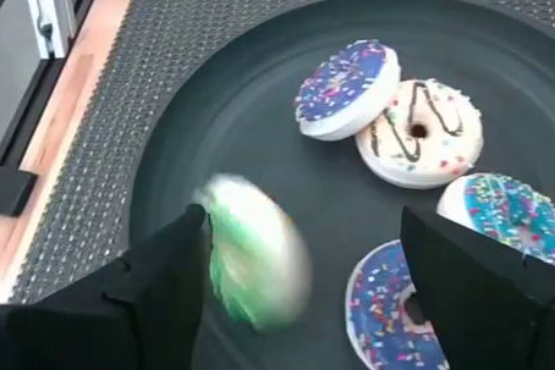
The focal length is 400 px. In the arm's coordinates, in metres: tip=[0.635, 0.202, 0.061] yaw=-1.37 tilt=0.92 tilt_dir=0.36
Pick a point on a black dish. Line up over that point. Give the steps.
Black dish: pixel (221, 103)
Where the gripper would land: (324, 270)
Gap right in the picture ≈ -0.042 m
Gap up in the picture ≈ 0.077 m
Picture right, in the arm's axes = (cos(yaw), sin(yaw)) = (cos(-1.37), sin(-1.37)) = (0.199, -0.980)
Picture up, in the arm's axes = (-sin(yaw), cos(yaw)) = (0.980, 0.199)
Move = gap right × picture right + gap up × picture up = -0.042 × (0.199, -0.980) + 0.077 × (0.980, 0.199) = (0.067, 0.056) m
Goal = tip + move = (0.635, 0.202) + (0.067, 0.056) = (0.702, 0.258) m
Length of the move = √(0.067² + 0.056²) = 0.087 m
Already lined up (within 0.02 m)? 0.087 ≥ 0.02, so no
